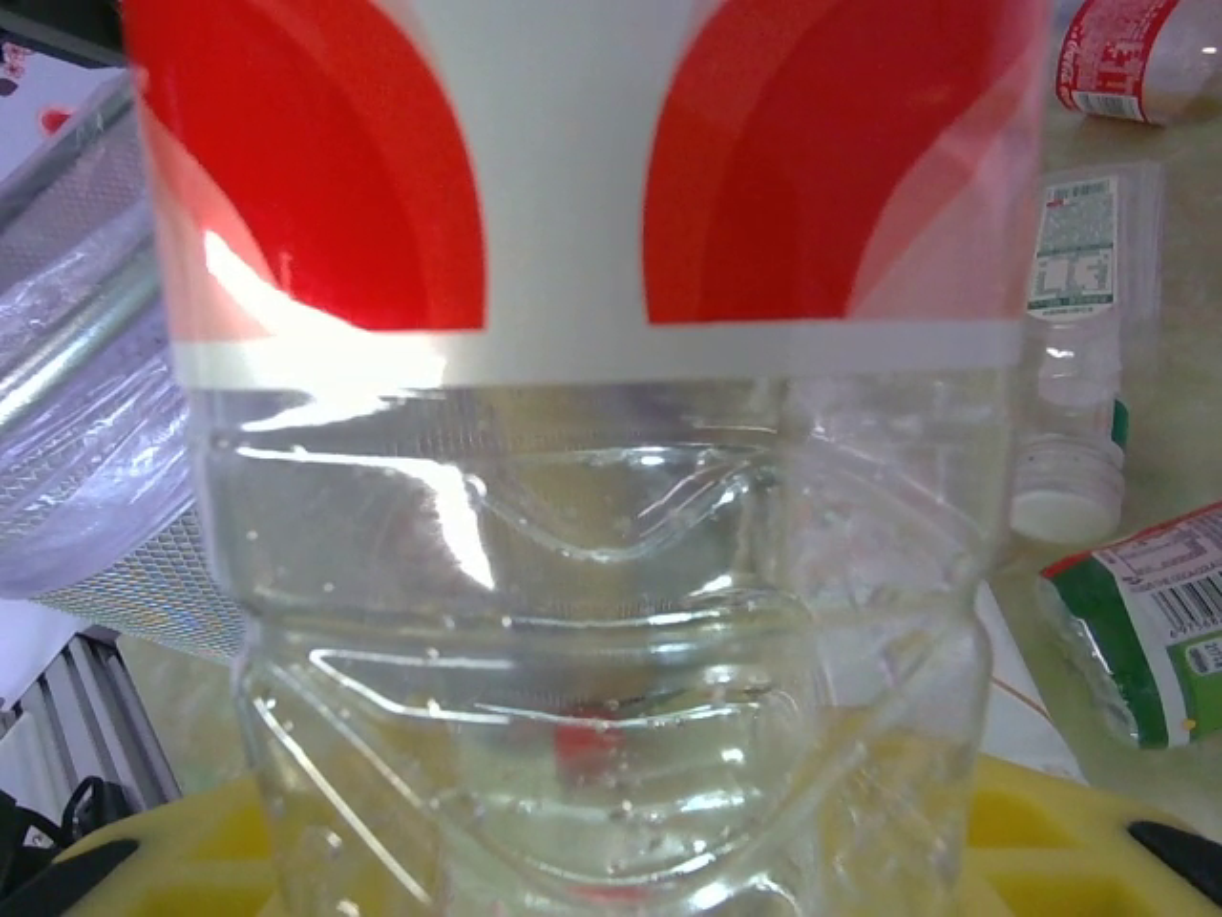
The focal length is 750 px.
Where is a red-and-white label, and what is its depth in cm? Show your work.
Location: (1114, 33)
Edge pixels: (1063, 39), (1149, 61)
Size in the image = sqrt((1149 - 1063)**2 + (61 - 39)**2) = 89 px
True size ~ 4.3 cm
Depth = focal length * true size / size in the image = 750 * 4.3 / 89 = 36.2 cm
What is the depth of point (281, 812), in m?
0.068
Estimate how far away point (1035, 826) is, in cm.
6.2
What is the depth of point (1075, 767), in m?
0.219
